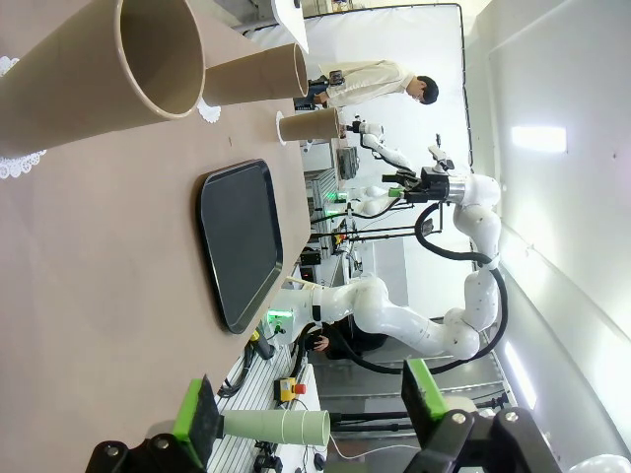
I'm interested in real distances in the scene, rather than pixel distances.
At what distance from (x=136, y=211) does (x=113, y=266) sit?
69 millimetres

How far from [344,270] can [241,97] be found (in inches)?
92.98

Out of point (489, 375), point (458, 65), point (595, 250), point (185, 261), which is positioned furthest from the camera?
point (489, 375)

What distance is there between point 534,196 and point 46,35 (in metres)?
3.47

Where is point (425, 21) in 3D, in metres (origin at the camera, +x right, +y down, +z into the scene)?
(1.085, -2.132, 2.887)

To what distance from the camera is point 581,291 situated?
208.3cm

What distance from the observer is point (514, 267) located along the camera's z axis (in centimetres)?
337.6

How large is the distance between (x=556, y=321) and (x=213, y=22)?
10.203 ft

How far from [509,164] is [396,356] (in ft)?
8.08

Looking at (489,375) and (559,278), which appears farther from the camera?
(489,375)

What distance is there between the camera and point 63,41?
12.3 centimetres

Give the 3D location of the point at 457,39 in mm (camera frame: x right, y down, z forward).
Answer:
(1456, -2027, 2995)

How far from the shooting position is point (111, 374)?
29.3 centimetres

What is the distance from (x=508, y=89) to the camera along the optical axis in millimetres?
3090

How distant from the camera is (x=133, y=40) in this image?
0.19 meters

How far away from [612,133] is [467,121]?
2.05m

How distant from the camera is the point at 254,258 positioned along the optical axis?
26.78 inches

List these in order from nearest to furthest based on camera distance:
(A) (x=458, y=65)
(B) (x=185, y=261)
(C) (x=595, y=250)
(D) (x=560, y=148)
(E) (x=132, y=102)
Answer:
(E) (x=132, y=102) < (B) (x=185, y=261) < (C) (x=595, y=250) < (D) (x=560, y=148) < (A) (x=458, y=65)

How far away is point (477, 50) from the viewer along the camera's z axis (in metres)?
3.41

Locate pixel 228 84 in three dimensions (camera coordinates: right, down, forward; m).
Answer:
(-0.126, -0.231, 0.483)

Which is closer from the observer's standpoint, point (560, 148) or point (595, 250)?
point (595, 250)

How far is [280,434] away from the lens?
71.6 centimetres

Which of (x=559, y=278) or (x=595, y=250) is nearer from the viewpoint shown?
(x=595, y=250)
